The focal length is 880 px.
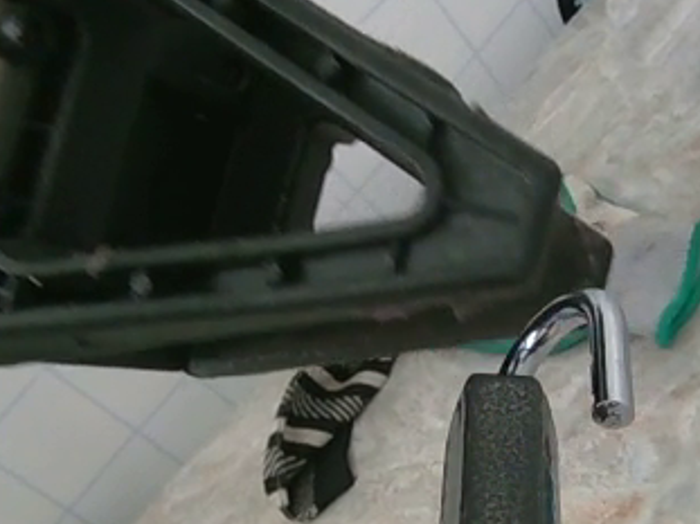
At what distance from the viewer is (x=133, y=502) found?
748mm

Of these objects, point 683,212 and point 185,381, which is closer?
point 683,212

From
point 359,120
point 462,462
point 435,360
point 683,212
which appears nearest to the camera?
point 462,462

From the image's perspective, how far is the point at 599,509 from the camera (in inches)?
14.30

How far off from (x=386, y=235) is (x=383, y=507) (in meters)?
0.40

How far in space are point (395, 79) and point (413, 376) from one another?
45.1 centimetres

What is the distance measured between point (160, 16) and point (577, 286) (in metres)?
0.07

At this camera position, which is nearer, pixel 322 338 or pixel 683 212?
pixel 322 338

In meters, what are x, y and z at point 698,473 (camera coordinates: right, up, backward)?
(0.140, -0.085, -0.337)

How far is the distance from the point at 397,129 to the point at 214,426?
27.00 inches

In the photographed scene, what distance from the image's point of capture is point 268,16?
113mm

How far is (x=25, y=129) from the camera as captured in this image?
0.12 meters

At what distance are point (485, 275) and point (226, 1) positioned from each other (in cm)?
4.7

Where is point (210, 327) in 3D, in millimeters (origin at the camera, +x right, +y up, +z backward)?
(-17, -8, -113)

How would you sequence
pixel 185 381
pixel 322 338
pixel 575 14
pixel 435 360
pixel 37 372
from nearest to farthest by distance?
pixel 322 338 < pixel 435 360 < pixel 37 372 < pixel 185 381 < pixel 575 14

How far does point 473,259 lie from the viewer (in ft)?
0.34

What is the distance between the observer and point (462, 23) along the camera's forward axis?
80.6 centimetres

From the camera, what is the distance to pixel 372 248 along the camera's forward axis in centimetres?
10.6

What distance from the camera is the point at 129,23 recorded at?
0.12 meters

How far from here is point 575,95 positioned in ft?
2.18

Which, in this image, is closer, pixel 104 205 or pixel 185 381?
pixel 104 205

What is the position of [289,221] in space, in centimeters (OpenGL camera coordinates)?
(-1.0, 0.7, -16.2)

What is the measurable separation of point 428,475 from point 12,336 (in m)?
0.38
